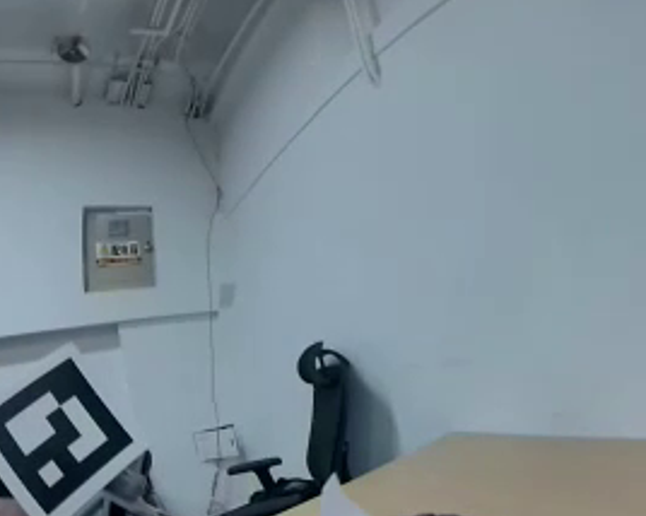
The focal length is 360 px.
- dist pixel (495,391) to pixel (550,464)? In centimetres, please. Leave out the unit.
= 30.6
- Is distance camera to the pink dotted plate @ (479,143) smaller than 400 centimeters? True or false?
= pink dotted plate not visible
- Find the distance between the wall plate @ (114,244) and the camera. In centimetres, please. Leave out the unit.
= 240.3
